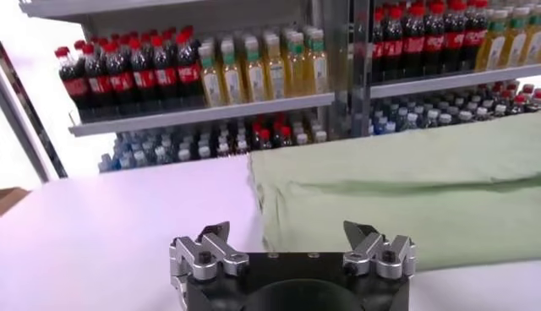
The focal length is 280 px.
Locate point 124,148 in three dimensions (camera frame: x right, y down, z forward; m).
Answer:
(-0.579, -0.046, 1.101)

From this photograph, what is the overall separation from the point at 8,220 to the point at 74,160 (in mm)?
1511

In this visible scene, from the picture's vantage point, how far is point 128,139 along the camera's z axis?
1.150 m

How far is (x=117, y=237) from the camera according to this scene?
12.07 inches

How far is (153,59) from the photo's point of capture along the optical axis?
866 millimetres

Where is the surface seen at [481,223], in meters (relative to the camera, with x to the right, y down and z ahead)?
(0.208, 0.063, 0.273)

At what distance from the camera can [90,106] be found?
0.907 metres

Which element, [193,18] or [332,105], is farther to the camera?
[193,18]

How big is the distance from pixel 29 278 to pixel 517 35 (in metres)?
1.371

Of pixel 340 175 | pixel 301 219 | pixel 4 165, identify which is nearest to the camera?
pixel 301 219

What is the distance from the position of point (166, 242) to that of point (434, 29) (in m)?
1.034

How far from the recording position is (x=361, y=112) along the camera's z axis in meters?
0.849

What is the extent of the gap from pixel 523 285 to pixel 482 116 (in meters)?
1.072

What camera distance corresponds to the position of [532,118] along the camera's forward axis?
17.69 inches

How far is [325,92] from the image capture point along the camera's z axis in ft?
3.107

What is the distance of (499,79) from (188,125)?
1.192 m

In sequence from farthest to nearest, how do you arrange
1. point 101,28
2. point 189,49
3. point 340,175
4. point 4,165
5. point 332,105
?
point 4,165 → point 101,28 → point 332,105 → point 189,49 → point 340,175

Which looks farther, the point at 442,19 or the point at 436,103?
the point at 436,103

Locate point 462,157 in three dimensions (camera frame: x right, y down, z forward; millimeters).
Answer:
(262, -3, 378)

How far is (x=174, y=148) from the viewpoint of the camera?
106.0 cm

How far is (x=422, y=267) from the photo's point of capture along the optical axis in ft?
0.773

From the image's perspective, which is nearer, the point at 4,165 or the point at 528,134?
the point at 528,134

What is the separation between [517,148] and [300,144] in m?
0.684
